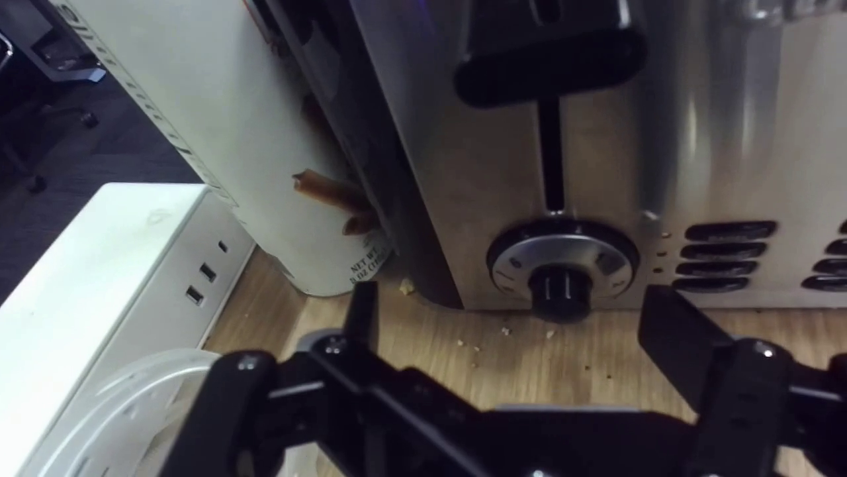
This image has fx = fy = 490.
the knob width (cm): 2
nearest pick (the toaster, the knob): toaster
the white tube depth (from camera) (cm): 17
